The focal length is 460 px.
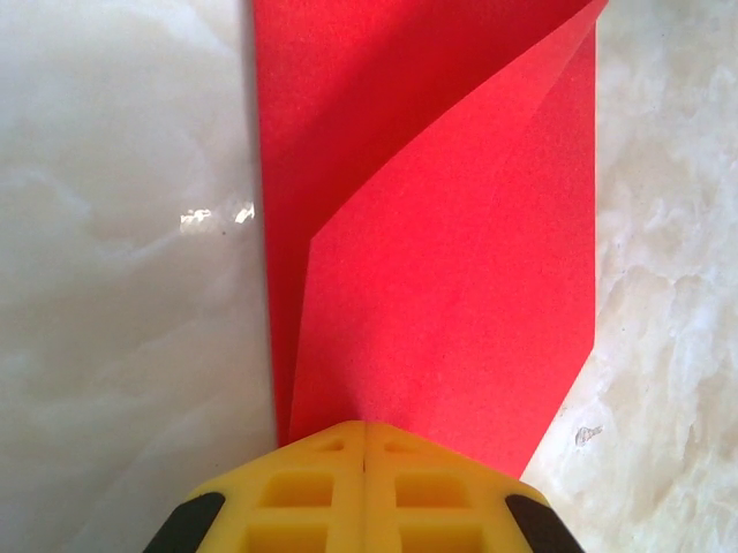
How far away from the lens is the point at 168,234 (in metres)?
0.072

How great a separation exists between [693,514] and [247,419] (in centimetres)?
20.7

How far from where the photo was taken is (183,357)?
0.247 ft

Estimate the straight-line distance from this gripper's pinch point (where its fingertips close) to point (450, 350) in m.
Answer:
0.029

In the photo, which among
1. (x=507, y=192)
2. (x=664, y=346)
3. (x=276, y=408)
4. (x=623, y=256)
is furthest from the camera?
(x=664, y=346)

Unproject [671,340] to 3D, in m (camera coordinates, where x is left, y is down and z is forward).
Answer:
(-0.111, 0.022, 0.161)

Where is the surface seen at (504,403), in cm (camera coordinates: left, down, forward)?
(-3.7, 3.2, 11.7)

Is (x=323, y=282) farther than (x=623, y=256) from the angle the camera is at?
No

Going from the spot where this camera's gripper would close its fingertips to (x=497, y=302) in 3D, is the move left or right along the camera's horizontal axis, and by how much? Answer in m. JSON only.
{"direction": "right", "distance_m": 0.032}

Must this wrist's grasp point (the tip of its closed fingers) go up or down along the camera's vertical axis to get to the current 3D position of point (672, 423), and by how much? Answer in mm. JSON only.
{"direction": "down", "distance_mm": 20}

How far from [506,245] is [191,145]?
75 millimetres

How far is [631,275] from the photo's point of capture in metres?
0.142

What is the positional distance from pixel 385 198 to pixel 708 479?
0.206 meters

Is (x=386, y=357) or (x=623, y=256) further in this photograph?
(x=623, y=256)

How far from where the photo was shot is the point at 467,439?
0.367 ft

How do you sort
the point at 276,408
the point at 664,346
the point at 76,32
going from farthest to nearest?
the point at 664,346 > the point at 276,408 > the point at 76,32

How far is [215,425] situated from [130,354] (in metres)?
0.019

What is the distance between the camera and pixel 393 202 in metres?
0.092

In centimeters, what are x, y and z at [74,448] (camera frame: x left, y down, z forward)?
(4.4, 2.6, 6.9)

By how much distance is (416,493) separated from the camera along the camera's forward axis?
7.2cm

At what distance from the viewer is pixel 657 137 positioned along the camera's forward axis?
0.460 ft

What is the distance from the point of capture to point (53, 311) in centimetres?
6.5

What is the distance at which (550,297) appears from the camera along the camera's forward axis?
0.122m

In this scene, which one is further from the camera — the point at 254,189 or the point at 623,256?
the point at 623,256

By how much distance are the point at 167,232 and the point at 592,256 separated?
4.46 inches

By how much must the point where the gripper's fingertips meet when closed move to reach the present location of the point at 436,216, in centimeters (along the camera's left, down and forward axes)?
(-1.5, -4.8, 0.5)
